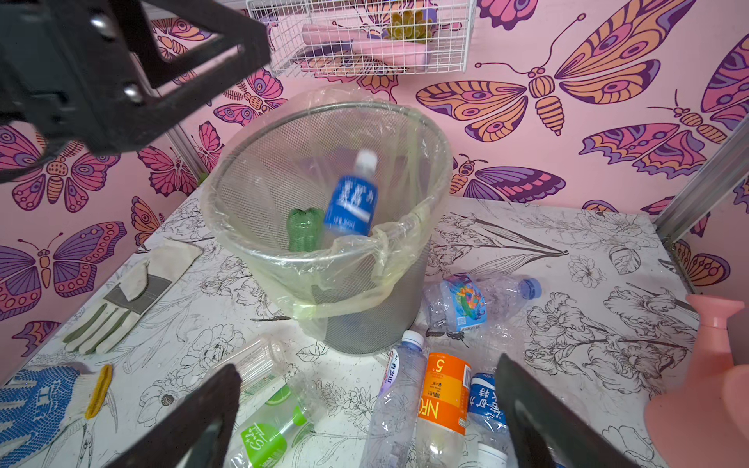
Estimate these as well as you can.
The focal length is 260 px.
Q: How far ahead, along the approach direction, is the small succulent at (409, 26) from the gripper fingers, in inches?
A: About 13.1in along the axis.
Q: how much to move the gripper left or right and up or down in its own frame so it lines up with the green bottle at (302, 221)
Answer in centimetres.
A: Move 10.0cm to the left and 7.8cm down.
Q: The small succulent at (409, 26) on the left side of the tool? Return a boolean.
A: false
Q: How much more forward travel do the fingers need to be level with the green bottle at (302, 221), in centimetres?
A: The green bottle at (302, 221) is 29.3cm ahead.
